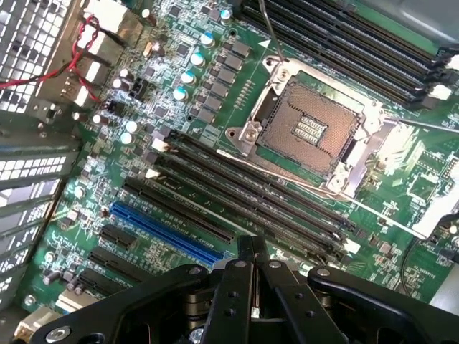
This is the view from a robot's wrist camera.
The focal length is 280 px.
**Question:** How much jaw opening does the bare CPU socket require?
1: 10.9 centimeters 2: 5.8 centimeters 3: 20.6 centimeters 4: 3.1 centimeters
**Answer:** 2

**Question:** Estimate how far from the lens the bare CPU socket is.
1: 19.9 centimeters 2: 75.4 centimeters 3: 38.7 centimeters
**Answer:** 1

